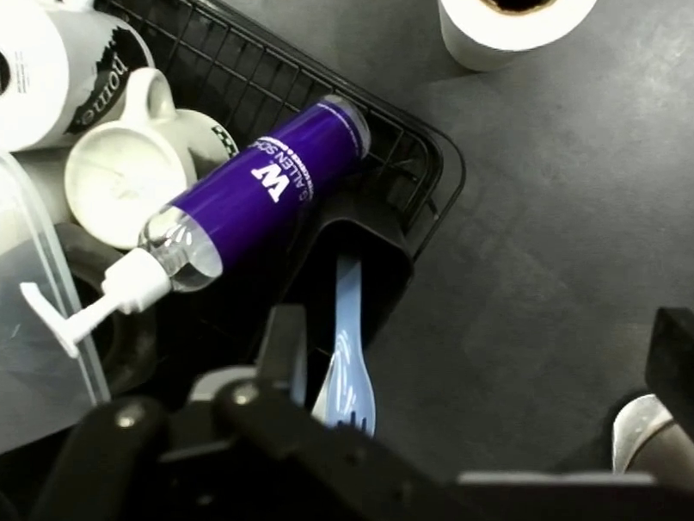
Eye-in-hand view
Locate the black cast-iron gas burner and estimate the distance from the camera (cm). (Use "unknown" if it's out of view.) unknown
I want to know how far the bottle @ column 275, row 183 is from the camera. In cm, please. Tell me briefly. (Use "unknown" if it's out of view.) Somewhere near 34.0 centimetres.
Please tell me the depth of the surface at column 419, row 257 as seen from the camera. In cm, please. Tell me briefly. Roughly 48.7 centimetres from the viewpoint.
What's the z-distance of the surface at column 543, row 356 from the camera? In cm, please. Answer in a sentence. The camera is 48.8 centimetres from the surface at column 543, row 356.
